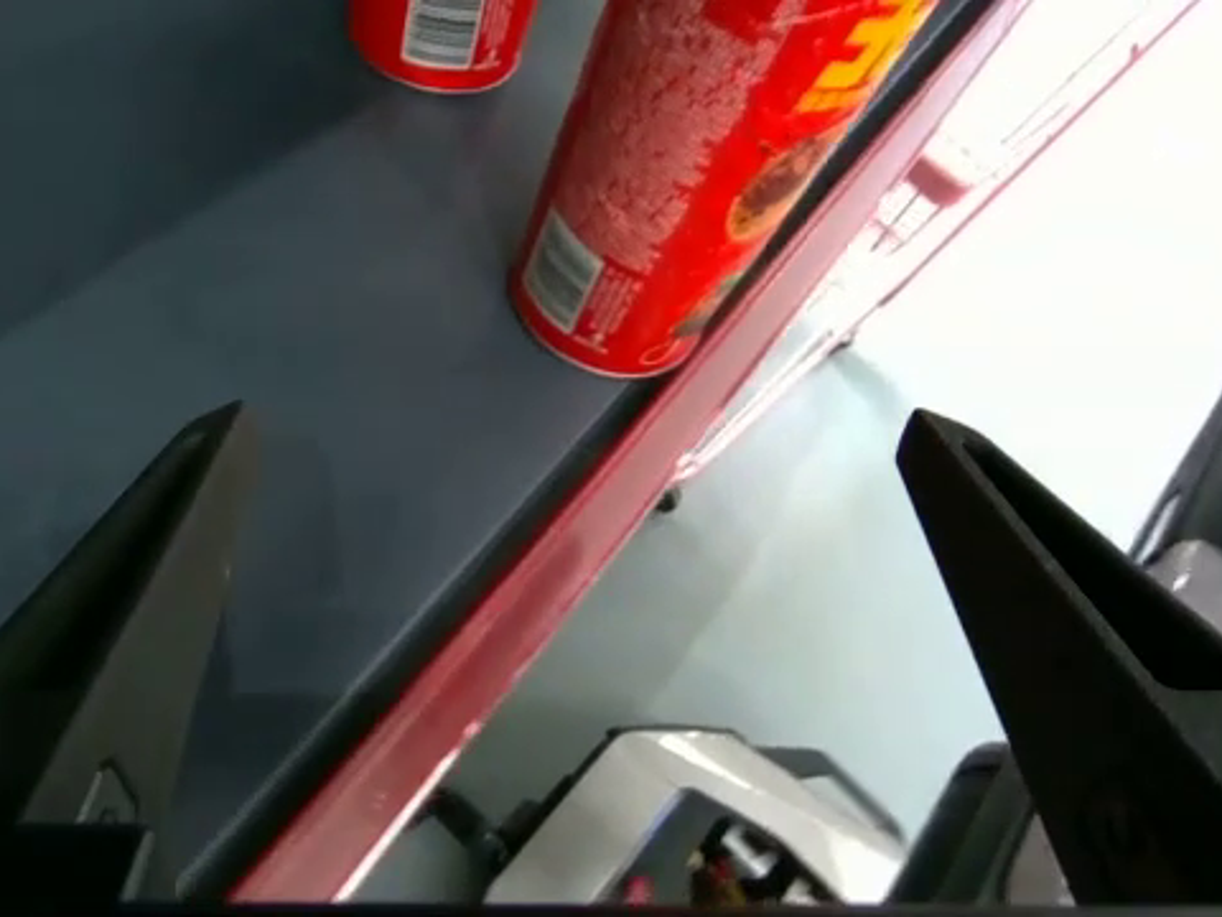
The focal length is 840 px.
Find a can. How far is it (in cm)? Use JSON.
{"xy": [729, 85], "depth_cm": 18.2}
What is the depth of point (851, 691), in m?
1.312
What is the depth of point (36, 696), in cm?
7.6
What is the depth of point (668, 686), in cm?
122.0
